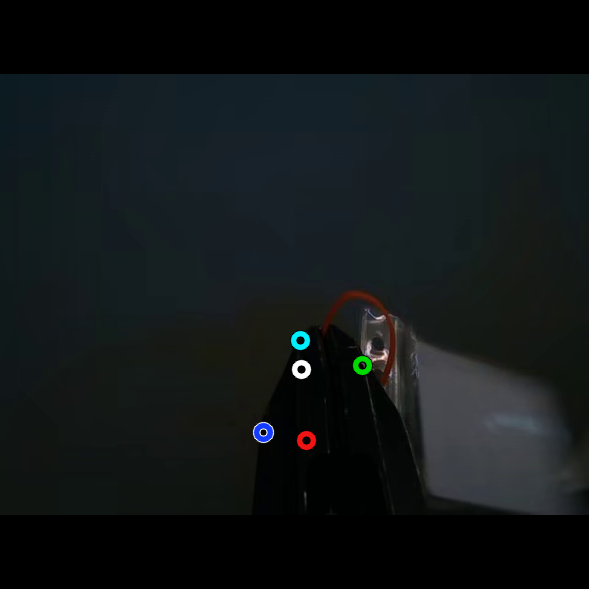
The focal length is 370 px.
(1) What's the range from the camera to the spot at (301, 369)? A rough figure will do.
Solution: roughly 8 cm
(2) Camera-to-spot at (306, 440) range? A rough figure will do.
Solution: roughly 7 cm
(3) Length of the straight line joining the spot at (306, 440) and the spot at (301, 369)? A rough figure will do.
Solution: roughly 2 cm
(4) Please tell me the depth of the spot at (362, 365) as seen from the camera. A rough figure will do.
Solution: roughly 8 cm
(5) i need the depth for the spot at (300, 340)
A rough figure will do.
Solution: roughly 10 cm
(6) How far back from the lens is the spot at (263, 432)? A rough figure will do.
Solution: roughly 8 cm
